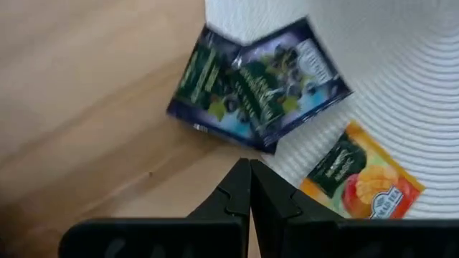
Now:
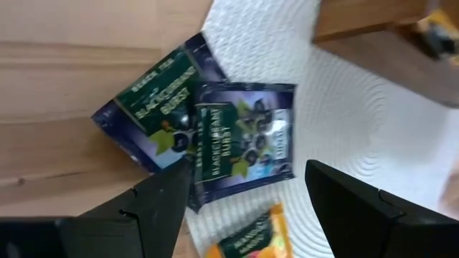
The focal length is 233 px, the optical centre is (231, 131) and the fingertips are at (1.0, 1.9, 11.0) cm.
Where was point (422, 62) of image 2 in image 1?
out of view
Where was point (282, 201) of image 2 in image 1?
[353, 117]
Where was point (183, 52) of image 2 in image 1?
[201, 43]
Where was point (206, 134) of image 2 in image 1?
[246, 90]
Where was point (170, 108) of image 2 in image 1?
[211, 84]
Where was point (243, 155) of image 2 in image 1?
[287, 93]
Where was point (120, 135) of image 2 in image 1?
[187, 117]
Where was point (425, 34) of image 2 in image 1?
out of view
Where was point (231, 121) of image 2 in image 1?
[261, 71]
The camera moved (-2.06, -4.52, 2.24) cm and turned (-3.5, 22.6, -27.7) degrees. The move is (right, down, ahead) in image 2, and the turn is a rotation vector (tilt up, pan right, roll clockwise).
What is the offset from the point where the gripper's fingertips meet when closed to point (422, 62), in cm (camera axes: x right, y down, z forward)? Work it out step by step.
In image 1: out of view, so can't triangulate
Depth by eye ≈ 15.9 cm
Right of the camera ≈ 13.2 cm
Down from the camera ≈ -4.8 cm
From the fingertips = (right, down, depth) − fingertips = (13.2, -4.8, 15.9) − (1.0, 1.9, 11.0) = (12.2, -6.7, 4.9) cm
Between the fingers? no
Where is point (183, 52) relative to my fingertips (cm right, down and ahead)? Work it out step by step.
In image 1: (201, 43)
Lens distortion: small
Without the rotation = (201, 43) rotated by (3.5, -22.6, 27.7) degrees = (156, -11)
Shift in y = -11 − 52 = -63 px
Pixels from centre = -11 − 131 = -142 px
Depth = (focal length × move down − pixels from centre × move ahead) / shift = (233 × (-4.52) − (-142) × 2.24) / (-63) = (-1053.16 − (-318.08)) / (-63) = -735.08 / (-63) = 11.7 cm
Right of the camera = (x − centre x) × depth / focal length = (183 − 231) × 11.7 / 233 = -2.4 cm
Down from the camera = (y − centre y) × depth / focal length = (52 − 131) × 11.7 / 233 = -4.0 cm
From the fingertips = (right, down, depth) − fingertips = (-2.4, -4.0, 11.7) − (1.0, 1.9, 11.0) = (-3.4, -5.9, 0.7) cm
Between the fingers? no
